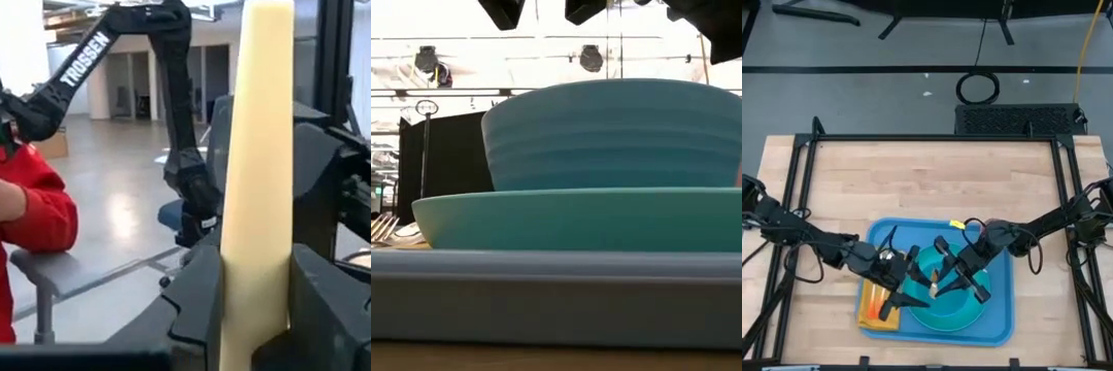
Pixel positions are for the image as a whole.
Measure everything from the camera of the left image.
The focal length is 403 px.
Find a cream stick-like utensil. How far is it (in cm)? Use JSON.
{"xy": [255, 153], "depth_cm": 10.1}
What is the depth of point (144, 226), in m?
3.320
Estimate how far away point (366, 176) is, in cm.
16.9
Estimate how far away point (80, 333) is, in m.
1.893
